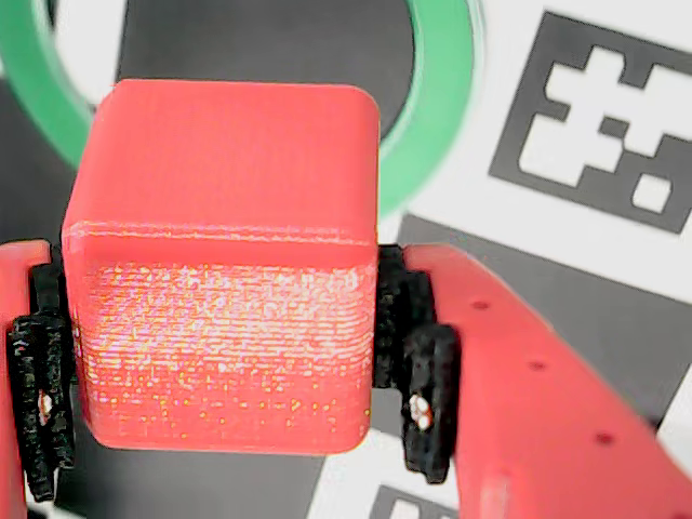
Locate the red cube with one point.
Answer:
(221, 261)

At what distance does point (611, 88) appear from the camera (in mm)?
95

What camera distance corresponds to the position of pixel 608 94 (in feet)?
0.314
